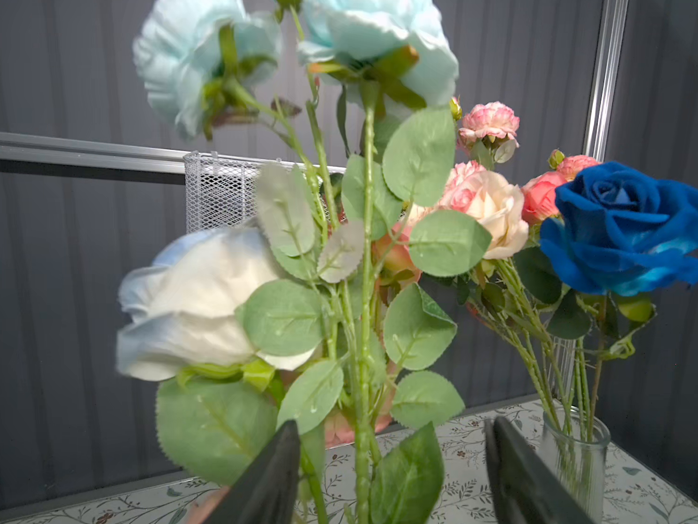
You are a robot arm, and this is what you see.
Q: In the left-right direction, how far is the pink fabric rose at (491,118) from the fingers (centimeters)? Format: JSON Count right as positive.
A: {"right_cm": 12.1}
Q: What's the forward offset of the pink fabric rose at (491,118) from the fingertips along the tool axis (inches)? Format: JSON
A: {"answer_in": 13.3}
